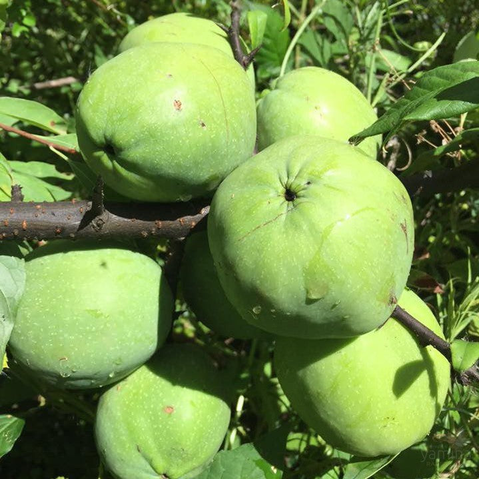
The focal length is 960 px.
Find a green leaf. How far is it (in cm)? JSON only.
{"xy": [38, 170], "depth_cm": 40.5}
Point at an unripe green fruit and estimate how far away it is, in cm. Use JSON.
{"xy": [312, 240], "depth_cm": 29.1}
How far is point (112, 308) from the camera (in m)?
0.33
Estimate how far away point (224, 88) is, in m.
0.33
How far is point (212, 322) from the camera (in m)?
0.36
